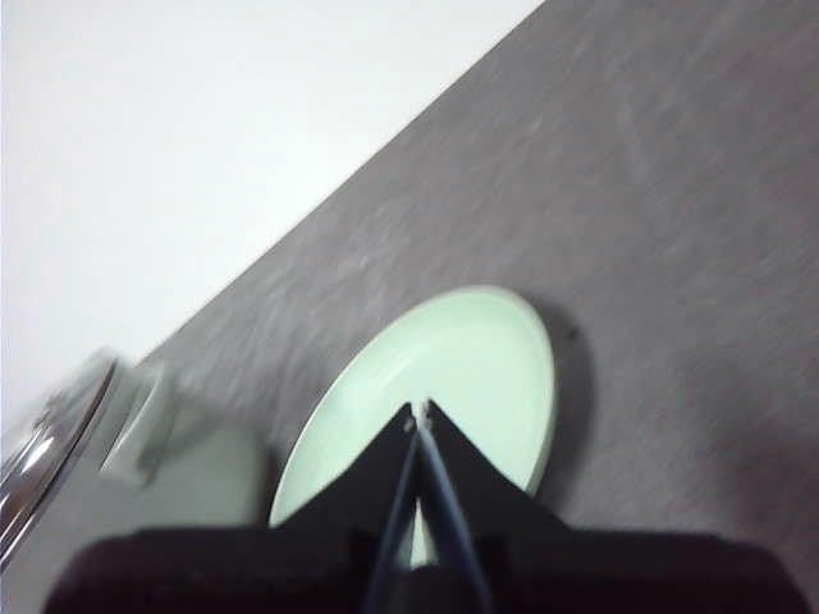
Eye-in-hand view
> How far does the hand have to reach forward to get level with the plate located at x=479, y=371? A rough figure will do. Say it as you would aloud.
seven inches
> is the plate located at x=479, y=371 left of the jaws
no
